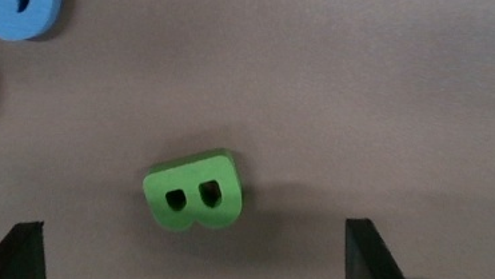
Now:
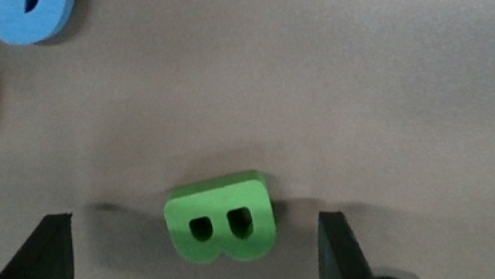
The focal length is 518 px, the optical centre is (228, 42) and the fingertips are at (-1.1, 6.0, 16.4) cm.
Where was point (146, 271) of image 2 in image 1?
[130, 241]
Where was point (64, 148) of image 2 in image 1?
[56, 132]
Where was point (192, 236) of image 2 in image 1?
[168, 207]
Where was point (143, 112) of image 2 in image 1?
[125, 99]
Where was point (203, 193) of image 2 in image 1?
[177, 168]
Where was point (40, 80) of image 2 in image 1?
[34, 72]
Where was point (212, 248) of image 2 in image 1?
[186, 217]
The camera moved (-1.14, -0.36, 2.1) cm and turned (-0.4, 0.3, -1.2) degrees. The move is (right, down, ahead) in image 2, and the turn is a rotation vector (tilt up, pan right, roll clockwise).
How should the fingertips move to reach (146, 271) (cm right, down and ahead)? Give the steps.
Same point in image 1: (130, 241)
Lens distortion: small
Corrected for the turn = (130, 241) rotated by (0.4, -0.3, 1.2) degrees = (123, 235)
Shift in y = 235 − 271 = -36 px
Pixels from centre = 235 − 42 = 193 px
Depth = (focal length × move down − pixels from centre × move ahead) / shift = (518 × (-0.36) − 193 × 2.1) / (-36) = (-186.48 − 405.3) / (-36) = -591.78 / (-36) = 16.4 cm
Right of the camera = (x − centre x) × depth / focal length = (146 − 228) × 16.4 / 518 = -2.6 cm
Down from the camera = (y − centre y) × depth / focal length = (271 − 42) × 16.4 / 518 = 7.3 cm
Offset = (right, down, depth) − fingertips = (-2.6, 7.3, 16.4) − (-1.1, 6.0, 16.4) = (-1.5, 1.3, 0.0) cm
Between the fingers? maybe
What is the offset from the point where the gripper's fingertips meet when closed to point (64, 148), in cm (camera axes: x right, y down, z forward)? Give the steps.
Same point in image 1: (56, 132)
Lens distortion: small
Corrected for the turn = (56, 132) rotated by (0.4, -0.3, 1.2) degrees = (51, 125)
Shift in y = 125 − 148 = -23 px
Pixels from centre = 125 − 42 = 83 px
Depth = (focal length × move down − pixels from centre × move ahead) / shift = (518 × (-0.36) − 83 × 2.1) / (-23) = (-186.48 − 174.3) / (-23) = -360.78 / (-23) = 15.7 cm
Right of the camera = (x − centre x) × depth / focal length = (64 − 228) × 15.7 / 518 = -5.0 cm
Down from the camera = (y − centre y) × depth / focal length = (148 − 42) × 15.7 / 518 = 3.2 cm
Offset = (right, down, depth) − fingertips = (-5.0, 3.2, 15.7) − (-1.1, 6.0, 16.4) = (-3.9, -2.8, -0.7) cm
Between the fingers? no
